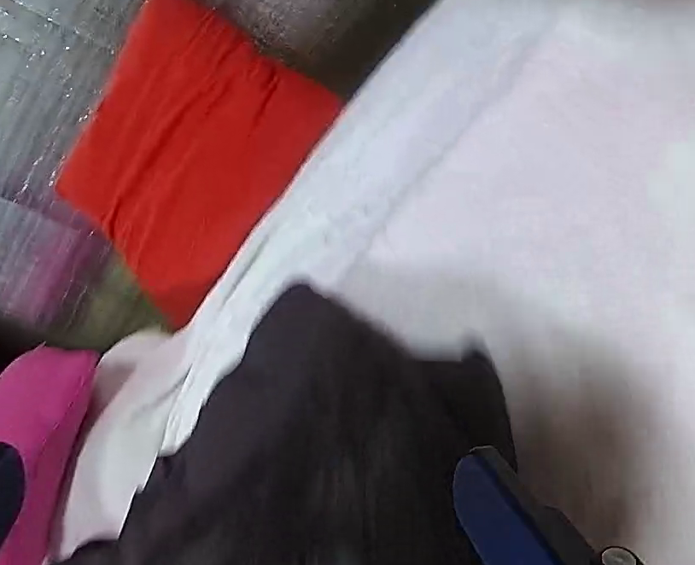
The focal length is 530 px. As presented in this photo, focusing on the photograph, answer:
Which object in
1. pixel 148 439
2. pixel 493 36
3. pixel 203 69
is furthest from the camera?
pixel 203 69

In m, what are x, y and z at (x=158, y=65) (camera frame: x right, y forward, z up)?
(-0.257, 0.670, 0.315)

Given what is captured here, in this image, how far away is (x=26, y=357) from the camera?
2.120 ft

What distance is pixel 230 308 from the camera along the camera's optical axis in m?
0.538

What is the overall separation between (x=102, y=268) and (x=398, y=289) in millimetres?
769

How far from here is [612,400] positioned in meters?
0.183

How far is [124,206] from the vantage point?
0.736 m

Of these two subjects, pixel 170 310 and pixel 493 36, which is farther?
pixel 170 310

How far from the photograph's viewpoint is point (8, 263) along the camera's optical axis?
2.824ft

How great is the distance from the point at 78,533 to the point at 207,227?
1.454ft

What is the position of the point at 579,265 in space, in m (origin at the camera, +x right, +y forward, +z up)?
(0.108, 0.225, 0.008)

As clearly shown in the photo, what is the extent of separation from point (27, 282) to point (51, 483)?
1.677 ft

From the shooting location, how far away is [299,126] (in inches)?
24.56

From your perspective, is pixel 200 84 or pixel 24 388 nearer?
pixel 24 388

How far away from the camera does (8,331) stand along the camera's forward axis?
94.5 cm

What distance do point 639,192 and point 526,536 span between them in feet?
0.595

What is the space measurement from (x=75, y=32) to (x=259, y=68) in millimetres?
321

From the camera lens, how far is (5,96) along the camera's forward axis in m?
0.692

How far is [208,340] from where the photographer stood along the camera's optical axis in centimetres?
55.0

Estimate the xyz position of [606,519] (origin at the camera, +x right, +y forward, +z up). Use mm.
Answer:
(98, 160, -82)

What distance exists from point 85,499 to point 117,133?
1.741 ft

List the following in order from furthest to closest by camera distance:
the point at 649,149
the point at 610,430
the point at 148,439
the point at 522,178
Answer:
the point at 148,439 > the point at 522,178 > the point at 649,149 > the point at 610,430

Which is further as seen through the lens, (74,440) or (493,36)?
(74,440)
